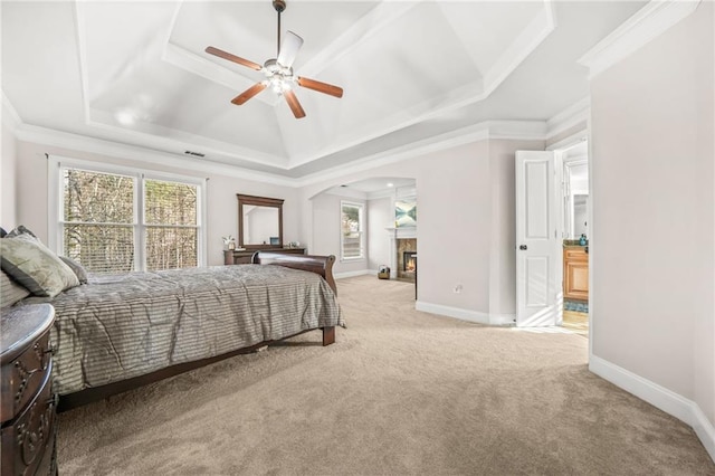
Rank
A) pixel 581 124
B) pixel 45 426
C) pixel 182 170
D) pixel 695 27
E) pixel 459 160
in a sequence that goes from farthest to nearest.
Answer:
pixel 182 170
pixel 459 160
pixel 581 124
pixel 695 27
pixel 45 426

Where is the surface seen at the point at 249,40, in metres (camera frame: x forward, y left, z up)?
(3.09, 1.15, 2.11)

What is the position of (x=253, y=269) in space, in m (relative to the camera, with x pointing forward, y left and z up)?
(2.93, 1.06, -0.32)

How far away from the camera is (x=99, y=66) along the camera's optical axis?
299 cm

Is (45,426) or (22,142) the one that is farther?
(22,142)

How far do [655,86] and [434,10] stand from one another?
1.75 metres

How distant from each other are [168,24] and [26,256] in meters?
2.58

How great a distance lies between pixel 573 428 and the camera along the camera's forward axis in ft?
5.24

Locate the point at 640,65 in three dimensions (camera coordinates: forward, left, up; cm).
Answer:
(194, -190, 116)

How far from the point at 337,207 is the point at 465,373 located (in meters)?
5.80

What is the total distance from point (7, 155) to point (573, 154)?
742 cm

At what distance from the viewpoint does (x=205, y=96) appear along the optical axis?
3.86 m

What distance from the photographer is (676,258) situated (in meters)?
1.72

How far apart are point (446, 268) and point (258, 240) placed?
3.77 meters

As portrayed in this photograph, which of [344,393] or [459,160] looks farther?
[459,160]

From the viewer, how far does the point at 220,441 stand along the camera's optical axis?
4.94ft

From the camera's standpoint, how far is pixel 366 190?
7934 mm

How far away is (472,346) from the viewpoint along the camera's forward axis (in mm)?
2797

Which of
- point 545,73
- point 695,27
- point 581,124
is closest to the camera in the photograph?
point 695,27

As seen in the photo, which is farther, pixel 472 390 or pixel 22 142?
pixel 22 142

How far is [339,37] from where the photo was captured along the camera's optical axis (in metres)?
3.06

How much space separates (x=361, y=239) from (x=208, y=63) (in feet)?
18.1

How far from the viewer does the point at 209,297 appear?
2.03m
